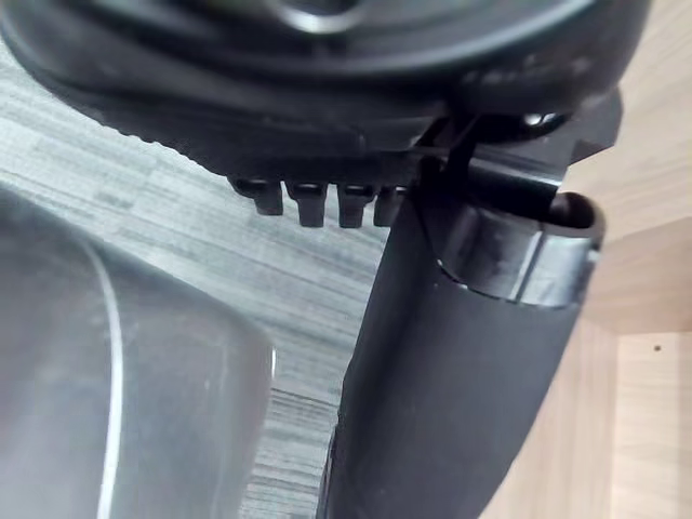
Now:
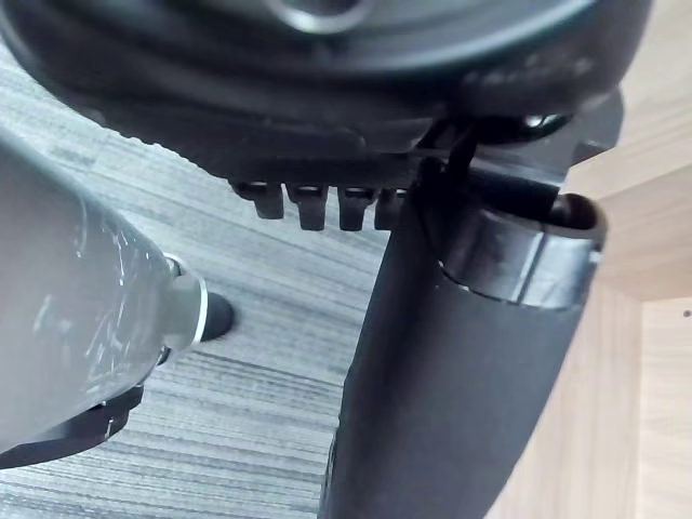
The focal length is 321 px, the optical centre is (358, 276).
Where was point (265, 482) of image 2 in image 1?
[269, 493]
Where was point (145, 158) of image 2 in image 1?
[177, 202]
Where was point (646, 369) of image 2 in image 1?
[620, 398]
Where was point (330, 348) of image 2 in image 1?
[331, 372]
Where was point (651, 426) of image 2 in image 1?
[624, 452]
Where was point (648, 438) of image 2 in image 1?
[621, 463]
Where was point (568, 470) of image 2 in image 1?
[544, 491]
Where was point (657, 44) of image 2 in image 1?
hidden
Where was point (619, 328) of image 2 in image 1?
[596, 359]
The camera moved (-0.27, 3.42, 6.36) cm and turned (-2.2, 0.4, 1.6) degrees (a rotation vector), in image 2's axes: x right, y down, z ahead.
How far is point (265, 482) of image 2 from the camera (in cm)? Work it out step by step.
In image 1: (269, 493)
Lens distortion: small
Without the rotation = (269, 493) rotated by (2.2, -0.4, -1.6) degrees = (275, 478)
Disparity in x = 275 - 265 = 10 px
Pixels from centre = 275 - 358 = -83 px
Depth = (focal length * move right - pixels from centre * move ahead) / disparity = (321 * (-0.27) - (-83) * 6.36) / 10 = (-86.67 - (-527.88)) / 10 = 441.21 / 10 = 44.1 cm
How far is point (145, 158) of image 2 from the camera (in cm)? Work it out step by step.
In image 1: (177, 202)
Lens distortion: small
Without the rotation = (177, 202) rotated by (2.2, -0.4, -1.6) degrees = (170, 194)
Disparity in y = 194 - 158 = 36 px
Pixels from centre = 194 - 276 = -82 px
Depth = (focal length * move down - pixels from centre * move ahead) / disparity = (321 * 3.42 - (-82) * 6.36) / 36 = (1097.82 - (-521.52)) / 36 = 1619.34 / 36 = 45.0 cm
